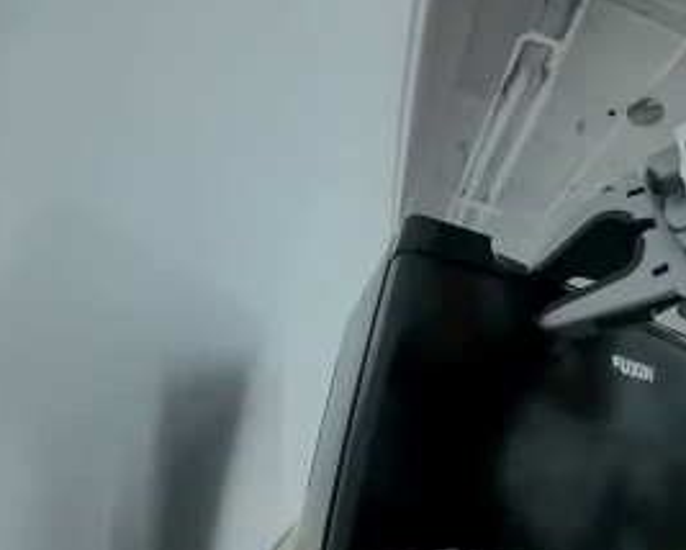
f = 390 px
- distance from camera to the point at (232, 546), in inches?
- 20.9 inches
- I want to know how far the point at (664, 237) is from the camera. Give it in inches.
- 7.1 inches
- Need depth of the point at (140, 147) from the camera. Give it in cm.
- 26.7 centimeters
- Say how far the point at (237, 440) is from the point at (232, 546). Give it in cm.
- 18.5 centimeters
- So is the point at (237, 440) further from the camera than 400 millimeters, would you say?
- yes
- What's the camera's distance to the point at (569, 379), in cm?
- 24.7 centimeters
